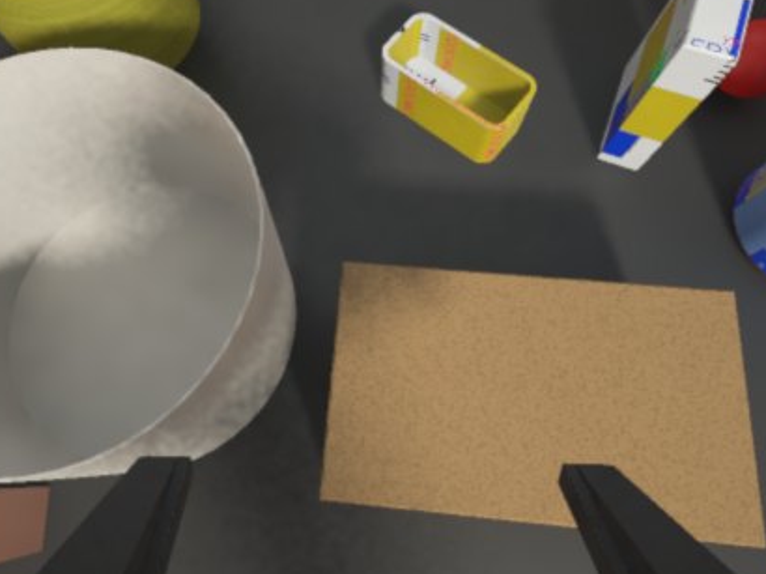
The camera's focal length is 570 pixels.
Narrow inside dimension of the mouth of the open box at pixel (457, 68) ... 29 mm
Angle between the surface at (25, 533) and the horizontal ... 90°
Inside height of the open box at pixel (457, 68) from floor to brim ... 28 mm
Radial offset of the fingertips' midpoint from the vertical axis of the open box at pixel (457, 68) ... 177 mm
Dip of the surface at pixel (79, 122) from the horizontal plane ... 89°
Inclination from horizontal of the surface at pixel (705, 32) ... 0°
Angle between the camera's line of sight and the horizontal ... 73°
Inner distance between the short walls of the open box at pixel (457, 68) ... 65 mm
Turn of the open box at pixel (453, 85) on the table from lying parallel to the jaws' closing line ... 39°
